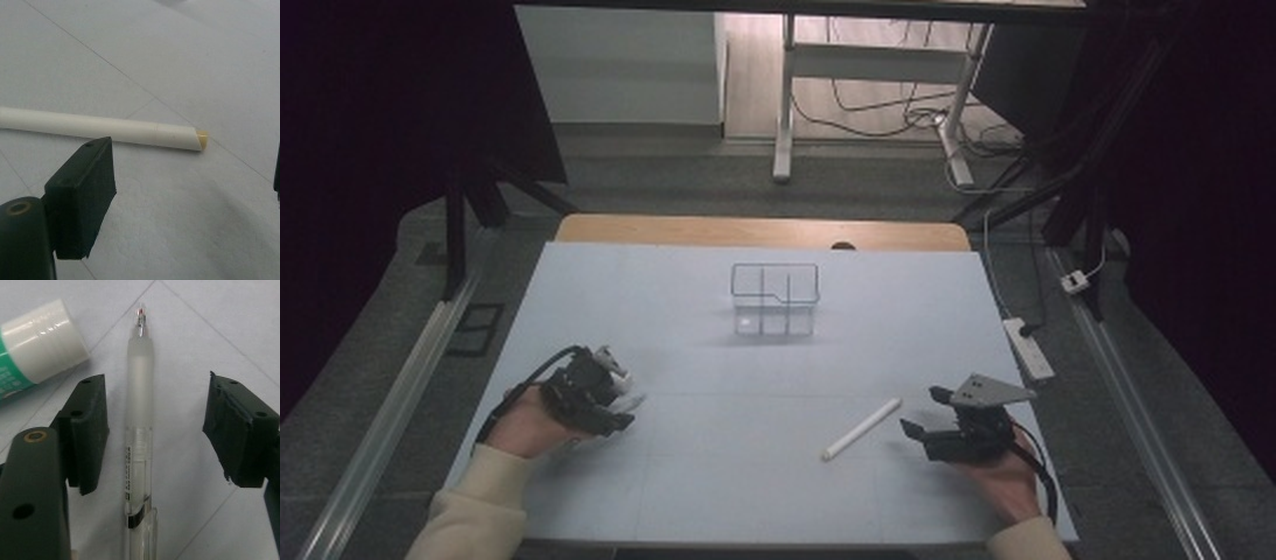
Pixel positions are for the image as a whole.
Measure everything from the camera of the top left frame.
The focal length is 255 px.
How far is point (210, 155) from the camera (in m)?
0.148
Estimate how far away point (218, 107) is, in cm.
16.9
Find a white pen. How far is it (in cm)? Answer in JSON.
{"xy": [79, 126], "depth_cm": 14.6}
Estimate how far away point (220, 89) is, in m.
0.179
